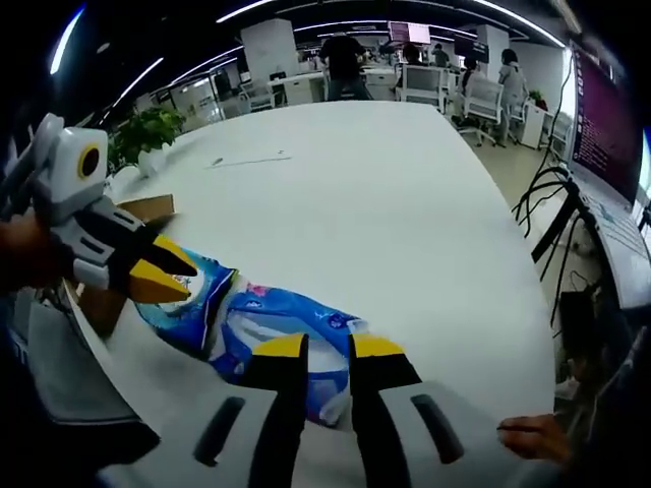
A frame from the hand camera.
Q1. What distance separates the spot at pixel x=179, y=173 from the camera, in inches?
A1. About 22.5 inches

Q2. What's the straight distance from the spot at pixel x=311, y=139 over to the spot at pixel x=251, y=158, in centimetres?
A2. About 16.7 centimetres

